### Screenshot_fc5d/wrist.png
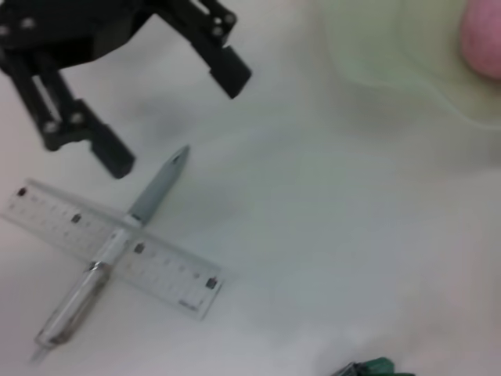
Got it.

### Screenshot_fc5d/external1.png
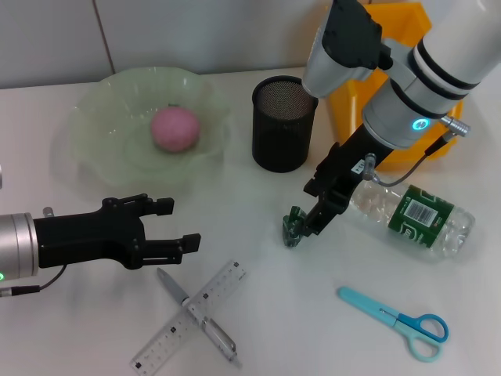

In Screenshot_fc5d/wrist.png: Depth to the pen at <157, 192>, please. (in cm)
29.2
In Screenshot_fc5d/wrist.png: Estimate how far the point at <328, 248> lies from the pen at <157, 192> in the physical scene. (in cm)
10.9
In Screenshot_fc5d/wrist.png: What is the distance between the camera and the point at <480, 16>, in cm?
26.8
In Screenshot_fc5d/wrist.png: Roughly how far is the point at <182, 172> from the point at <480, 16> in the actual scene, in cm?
19.5
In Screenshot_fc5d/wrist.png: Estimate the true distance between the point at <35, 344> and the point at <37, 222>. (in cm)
7.4
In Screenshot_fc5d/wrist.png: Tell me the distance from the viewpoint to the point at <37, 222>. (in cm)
29.8
